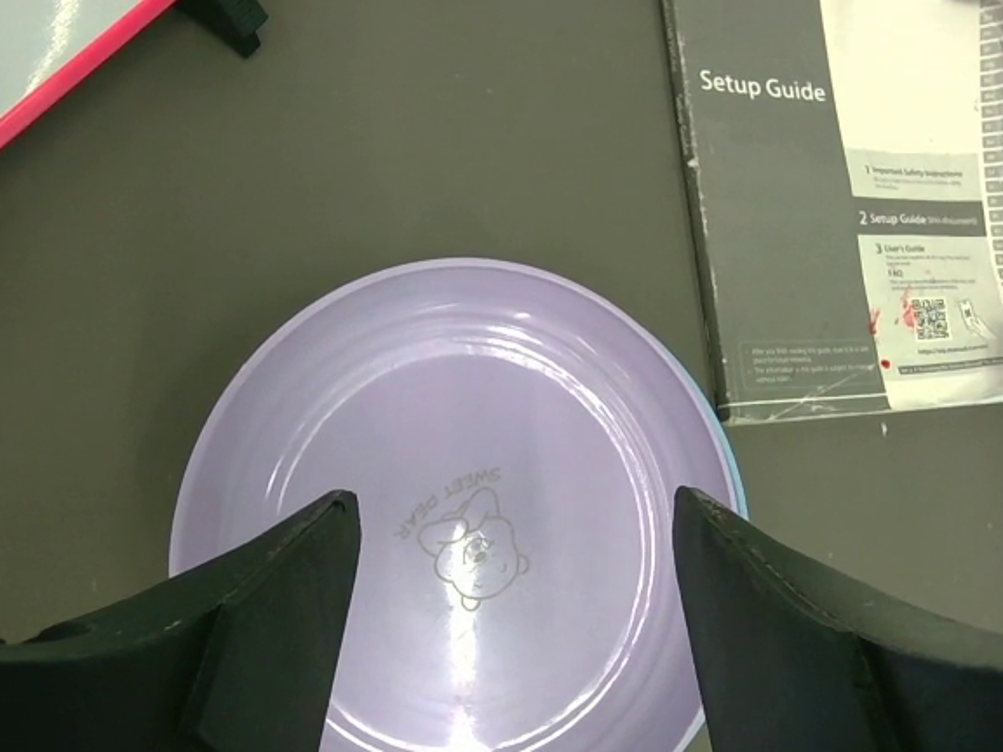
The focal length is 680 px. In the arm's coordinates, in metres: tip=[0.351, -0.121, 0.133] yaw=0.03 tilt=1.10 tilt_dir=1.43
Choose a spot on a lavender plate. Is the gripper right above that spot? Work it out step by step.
Lavender plate: at (446, 540)
Where the gripper would land: (425, 528)
Offset right in the image ~ 0.008 m
Offset up in the image ~ -0.004 m
Image right, in the arm's axes = (cos(yaw), sin(yaw)) = (cos(0.03), sin(0.03)) = (1.000, 0.030)
Image up, in the arm's axes = (-sin(yaw), cos(yaw)) = (-0.030, 1.000)
Move = offset right * image right + offset up * image up = 0.008 * (1.000, 0.030) + (-0.004) * (-0.030, 1.000) = (0.008, -0.004) m
Goal = tip + move = (0.351, -0.121) + (0.008, -0.004) = (0.359, -0.125) m
Distance to move = sqrt(0.008**2 + (-0.004)**2) = 0.009 m
Lined up (within 0.02 m)? 0.009 < 0.02, so yes
